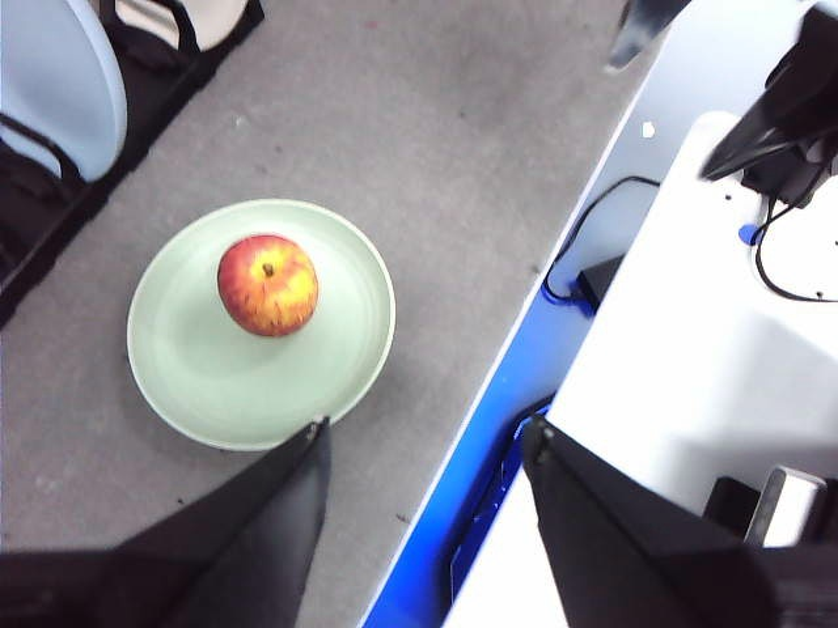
Q1. What's the distance between the gripper's fingertips and the apple? Answer in cm. Just the number.
A1. 31.8

Q2. how far in front of the tool tip is the green plate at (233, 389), along the approach
Answer in cm. Just the number.
A2. 30.3

Q3. Figure out whether the green plate lies left or right of the hand.
A3. left

